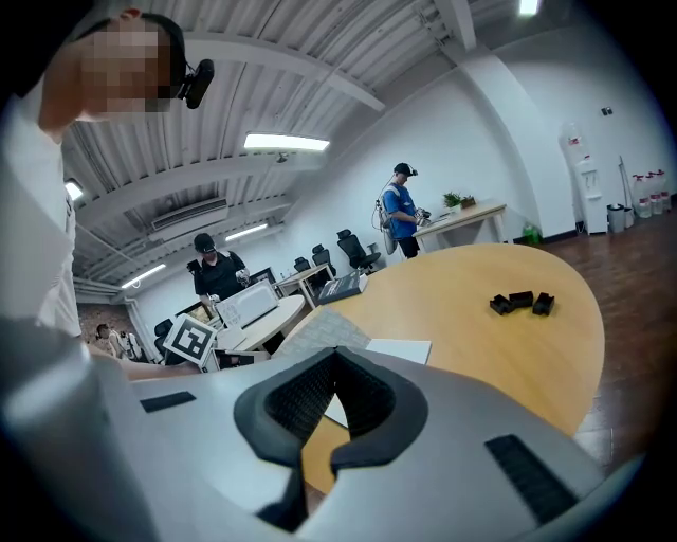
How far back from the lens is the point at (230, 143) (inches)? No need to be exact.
66 in

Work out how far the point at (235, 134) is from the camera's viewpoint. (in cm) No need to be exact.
158 cm

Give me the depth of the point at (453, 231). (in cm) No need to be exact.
215 cm

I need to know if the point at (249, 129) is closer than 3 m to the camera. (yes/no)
yes

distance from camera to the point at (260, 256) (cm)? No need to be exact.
526 cm

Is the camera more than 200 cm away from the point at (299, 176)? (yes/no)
yes

